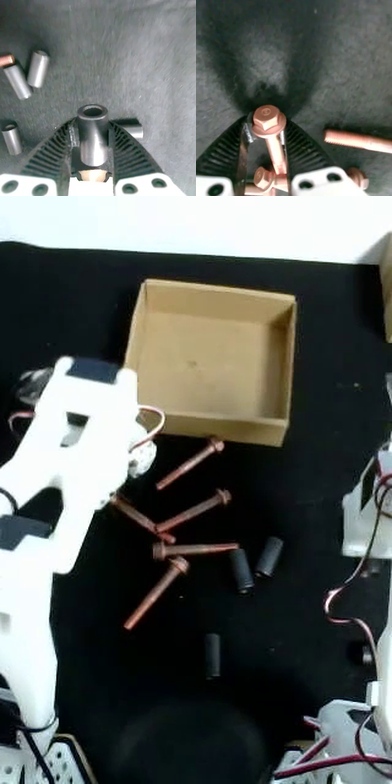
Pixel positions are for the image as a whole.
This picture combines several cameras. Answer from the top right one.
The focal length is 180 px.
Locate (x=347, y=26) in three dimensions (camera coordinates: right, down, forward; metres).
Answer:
(0.027, -0.036, 0.096)

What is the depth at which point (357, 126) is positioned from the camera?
0.436ft

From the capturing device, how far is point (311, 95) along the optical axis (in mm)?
124

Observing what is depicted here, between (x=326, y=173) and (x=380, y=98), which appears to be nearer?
(x=326, y=173)

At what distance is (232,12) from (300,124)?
87 mm

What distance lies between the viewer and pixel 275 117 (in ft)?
0.359

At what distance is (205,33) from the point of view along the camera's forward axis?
0.111 m

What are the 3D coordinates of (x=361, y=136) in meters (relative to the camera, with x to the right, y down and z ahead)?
(0.048, 0.027, 0.133)

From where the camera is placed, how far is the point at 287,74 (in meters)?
0.117

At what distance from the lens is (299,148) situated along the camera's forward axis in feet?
0.319

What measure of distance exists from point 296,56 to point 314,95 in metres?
0.030

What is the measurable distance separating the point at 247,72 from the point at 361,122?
0.085 meters

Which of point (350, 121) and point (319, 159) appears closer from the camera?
point (319, 159)

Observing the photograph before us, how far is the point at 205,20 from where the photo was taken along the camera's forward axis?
0.349ft

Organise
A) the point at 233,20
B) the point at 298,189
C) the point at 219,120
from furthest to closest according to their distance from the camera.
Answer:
1. the point at 219,120
2. the point at 233,20
3. the point at 298,189

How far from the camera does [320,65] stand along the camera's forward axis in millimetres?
109

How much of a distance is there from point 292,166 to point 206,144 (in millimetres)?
117
